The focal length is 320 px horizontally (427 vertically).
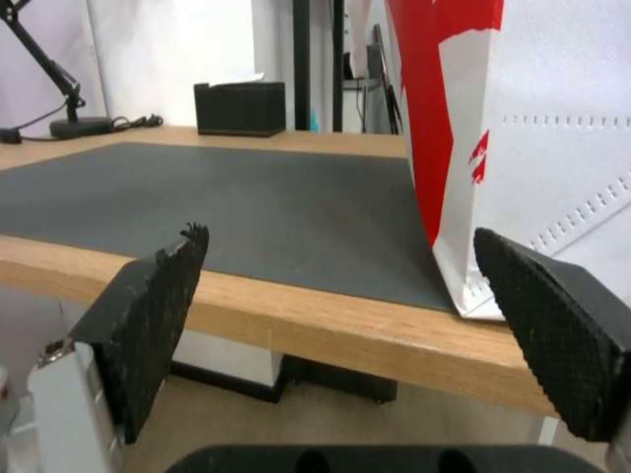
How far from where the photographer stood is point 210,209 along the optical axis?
386 mm

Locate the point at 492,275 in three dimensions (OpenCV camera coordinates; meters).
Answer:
(0.062, 0.009, 0.113)

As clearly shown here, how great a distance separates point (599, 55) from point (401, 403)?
1220 millimetres

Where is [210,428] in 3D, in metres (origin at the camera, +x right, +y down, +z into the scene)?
(-0.394, 0.516, 1.166)

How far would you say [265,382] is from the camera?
4.034 ft

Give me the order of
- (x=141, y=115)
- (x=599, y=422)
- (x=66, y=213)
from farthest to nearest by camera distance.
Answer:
1. (x=141, y=115)
2. (x=66, y=213)
3. (x=599, y=422)

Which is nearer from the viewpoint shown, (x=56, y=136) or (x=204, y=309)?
(x=204, y=309)

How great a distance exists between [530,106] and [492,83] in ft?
0.073

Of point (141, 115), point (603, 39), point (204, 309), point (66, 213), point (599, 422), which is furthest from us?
point (141, 115)

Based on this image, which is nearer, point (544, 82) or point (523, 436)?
point (544, 82)

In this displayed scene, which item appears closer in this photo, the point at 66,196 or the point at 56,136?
the point at 66,196

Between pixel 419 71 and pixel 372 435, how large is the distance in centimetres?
109.6

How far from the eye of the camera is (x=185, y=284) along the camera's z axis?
0.107m

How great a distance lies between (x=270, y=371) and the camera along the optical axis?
1206mm

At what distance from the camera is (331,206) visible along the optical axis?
391 mm

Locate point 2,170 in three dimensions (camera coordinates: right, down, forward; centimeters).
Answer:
(-56.6, -9.6, 56.8)

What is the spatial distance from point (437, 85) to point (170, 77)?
960 mm

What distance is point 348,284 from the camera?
0.250m

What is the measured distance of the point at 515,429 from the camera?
116.4 centimetres

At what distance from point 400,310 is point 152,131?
916 mm

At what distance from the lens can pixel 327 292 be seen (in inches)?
9.58

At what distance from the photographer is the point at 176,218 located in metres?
0.367

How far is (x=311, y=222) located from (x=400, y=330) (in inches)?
6.64
